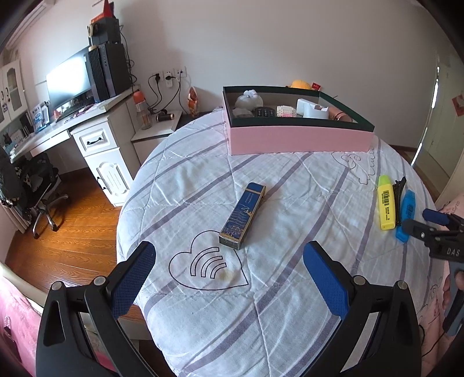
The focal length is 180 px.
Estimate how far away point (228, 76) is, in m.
1.11
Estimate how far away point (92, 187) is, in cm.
132.6
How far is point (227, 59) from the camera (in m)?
1.02
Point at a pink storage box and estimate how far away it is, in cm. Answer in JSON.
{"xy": [298, 138], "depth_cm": 25.5}
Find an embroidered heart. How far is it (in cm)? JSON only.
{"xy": [206, 265], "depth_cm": 14.6}
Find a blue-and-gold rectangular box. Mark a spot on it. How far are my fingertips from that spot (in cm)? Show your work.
Where the fingertips would meet: at (227, 237), depth: about 13.1 cm
Blue-and-gold rectangular box: at (243, 215), depth: about 17.0 cm
Ahead = object depth - fingertip depth = 17.0 - 13.1 = 3.9 cm
Right of the fingertips: about 1.5 cm
Down from the fingertips: about -1.2 cm
Straight-line distance = sqrt(ahead^2 + right^2 + down^2) = sqrt(3.9^2 + 1.5^2 + (-1.2)^2) = 4.3 cm
